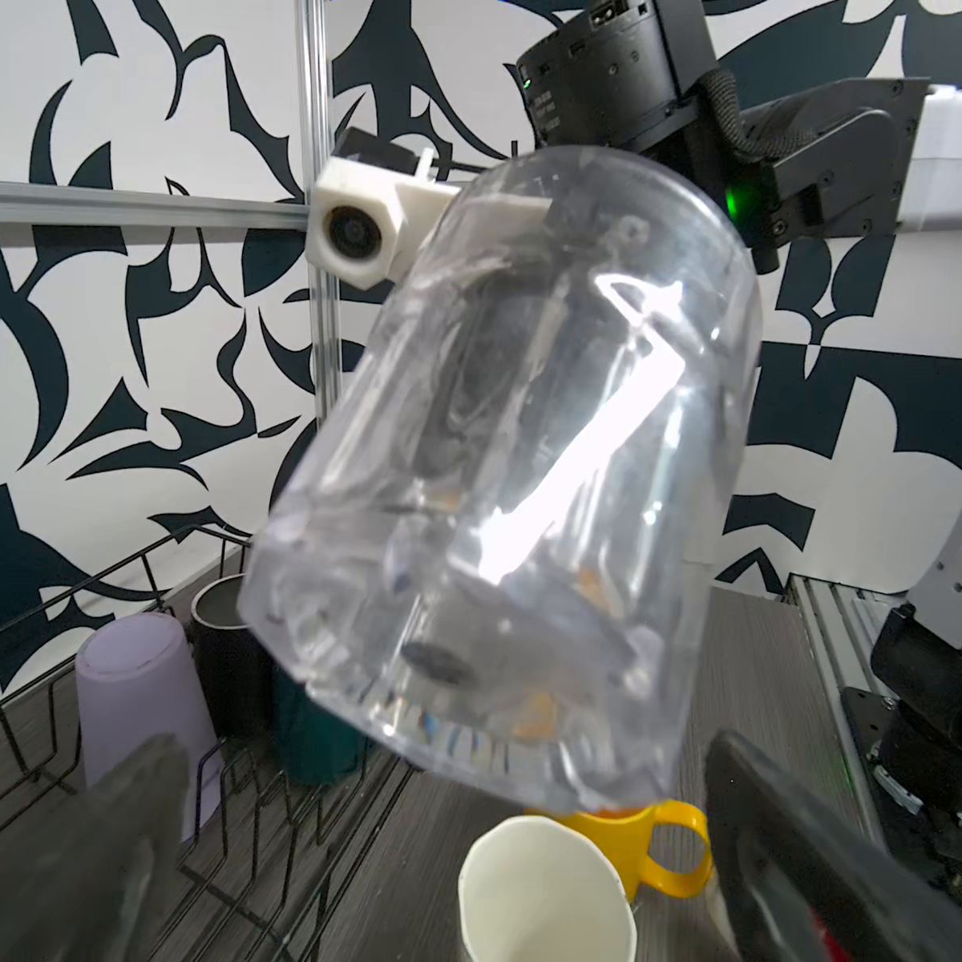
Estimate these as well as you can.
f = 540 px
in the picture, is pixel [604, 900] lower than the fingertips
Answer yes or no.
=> yes
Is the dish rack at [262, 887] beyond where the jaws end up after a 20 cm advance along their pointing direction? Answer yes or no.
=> no
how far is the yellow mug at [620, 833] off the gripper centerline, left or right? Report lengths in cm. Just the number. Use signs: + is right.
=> 11.0
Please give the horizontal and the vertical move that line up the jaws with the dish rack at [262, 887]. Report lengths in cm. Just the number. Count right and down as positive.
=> (-11.8, 31.8)
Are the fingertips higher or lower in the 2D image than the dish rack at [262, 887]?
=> higher
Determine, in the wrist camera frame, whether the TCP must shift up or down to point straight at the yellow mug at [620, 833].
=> down
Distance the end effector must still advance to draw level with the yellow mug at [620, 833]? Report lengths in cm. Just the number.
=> 12.8
